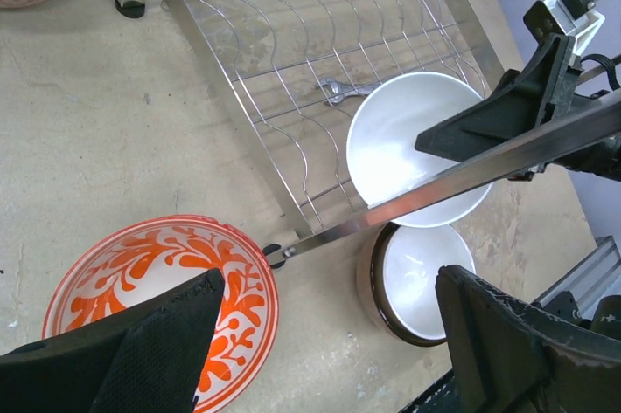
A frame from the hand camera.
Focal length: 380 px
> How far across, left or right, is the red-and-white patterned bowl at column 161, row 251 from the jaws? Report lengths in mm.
left 112 mm
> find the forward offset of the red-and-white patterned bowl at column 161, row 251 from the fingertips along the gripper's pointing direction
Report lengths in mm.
54 mm
